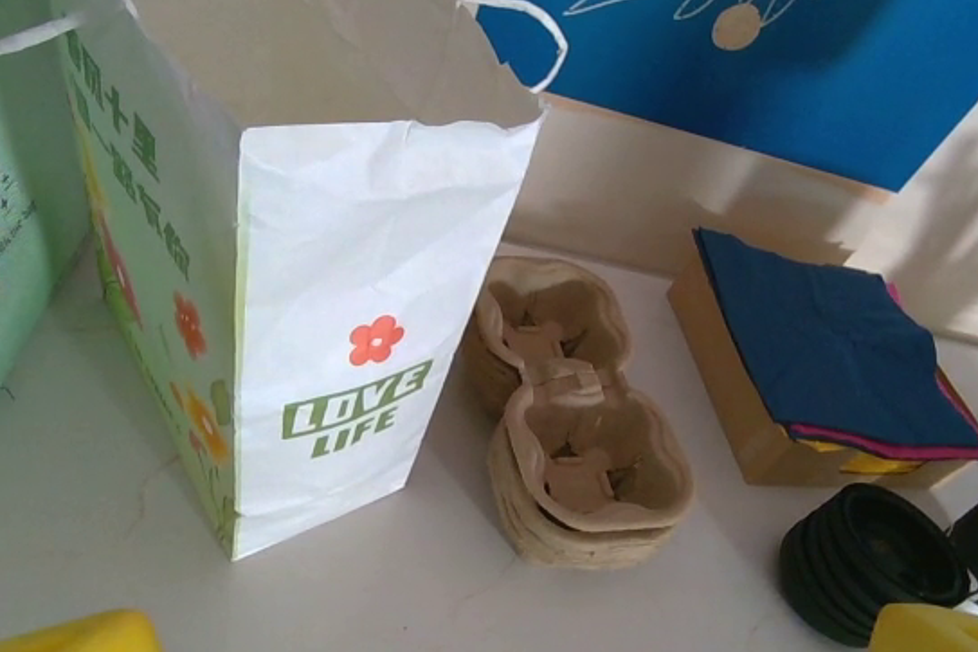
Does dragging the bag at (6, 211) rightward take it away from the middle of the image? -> no
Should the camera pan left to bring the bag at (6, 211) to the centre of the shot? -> yes
